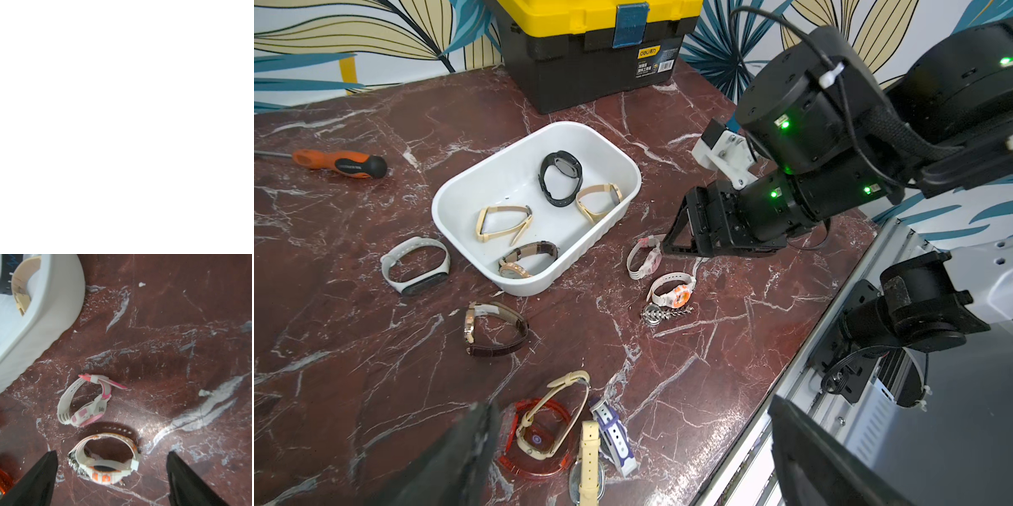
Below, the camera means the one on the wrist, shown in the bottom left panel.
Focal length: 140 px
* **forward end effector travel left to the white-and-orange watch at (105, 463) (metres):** 0.031
